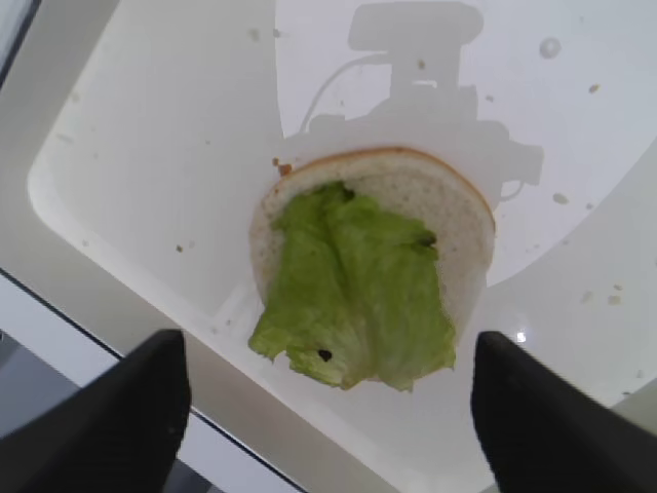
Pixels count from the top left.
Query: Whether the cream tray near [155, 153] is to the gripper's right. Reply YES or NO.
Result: NO
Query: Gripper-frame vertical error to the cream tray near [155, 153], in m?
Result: up by 0.032 m
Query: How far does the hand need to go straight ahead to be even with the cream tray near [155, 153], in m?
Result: ~0.087 m
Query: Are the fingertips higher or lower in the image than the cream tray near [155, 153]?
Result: lower
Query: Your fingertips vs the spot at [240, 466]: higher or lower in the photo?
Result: higher
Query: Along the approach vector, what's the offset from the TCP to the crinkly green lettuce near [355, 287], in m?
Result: ~0.048 m
